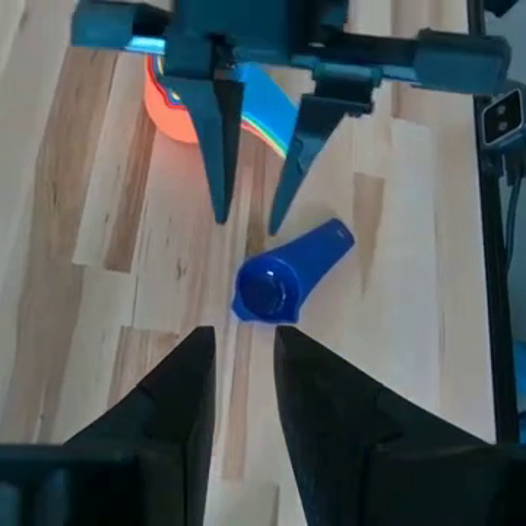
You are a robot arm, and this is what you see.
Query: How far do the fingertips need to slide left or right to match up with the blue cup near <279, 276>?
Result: The off-center distance of the blue cup near <279, 276> from the gripper centerline is 4.6 cm to the right.
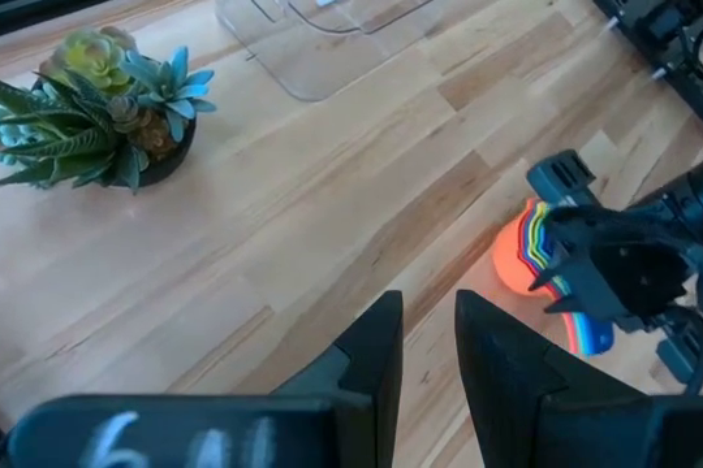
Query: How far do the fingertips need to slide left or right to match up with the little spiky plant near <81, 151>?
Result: The off-center distance of the little spiky plant near <81, 151> from the gripper centerline is 19.9 cm to the left.
